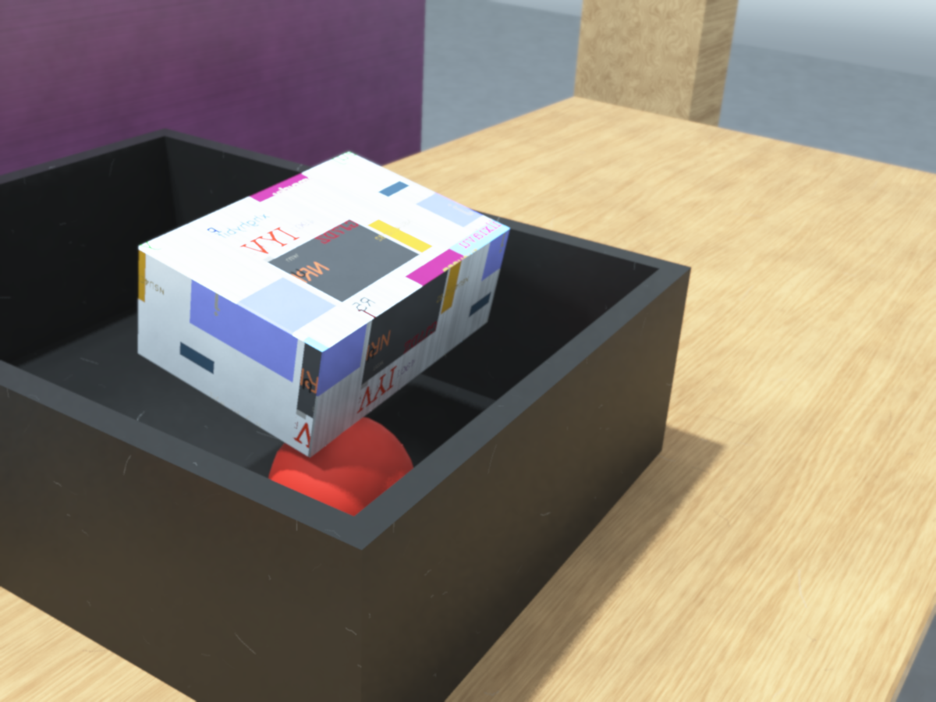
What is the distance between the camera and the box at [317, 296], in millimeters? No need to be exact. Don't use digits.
four hundred seventy-seven millimetres
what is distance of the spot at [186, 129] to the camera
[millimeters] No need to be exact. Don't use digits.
one thousand one hundred eighty-seven millimetres
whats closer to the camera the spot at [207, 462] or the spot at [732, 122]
the spot at [207, 462]
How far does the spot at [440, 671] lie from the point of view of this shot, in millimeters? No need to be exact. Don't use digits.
four hundred forty millimetres
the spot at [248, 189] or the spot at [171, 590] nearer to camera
the spot at [171, 590]
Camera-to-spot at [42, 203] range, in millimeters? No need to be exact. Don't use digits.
six hundred seventy-two millimetres
